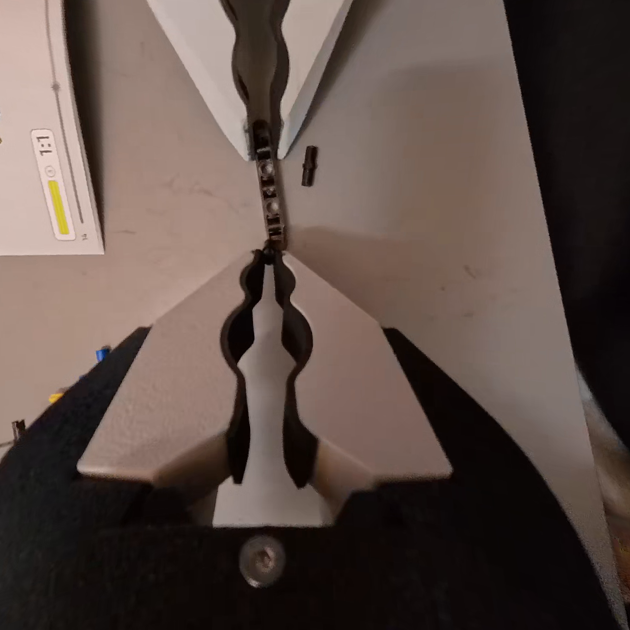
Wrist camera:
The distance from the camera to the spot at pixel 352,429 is 75 millimetres.
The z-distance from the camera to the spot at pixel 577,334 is 207 millimetres.
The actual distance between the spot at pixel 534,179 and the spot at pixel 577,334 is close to 84 millimetres.
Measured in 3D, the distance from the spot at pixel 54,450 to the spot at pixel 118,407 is 13 millimetres.
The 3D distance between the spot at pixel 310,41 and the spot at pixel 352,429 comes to 120 millimetres.
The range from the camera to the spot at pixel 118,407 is 72 millimetres.
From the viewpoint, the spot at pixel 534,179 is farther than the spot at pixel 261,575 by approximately 115 millimetres.
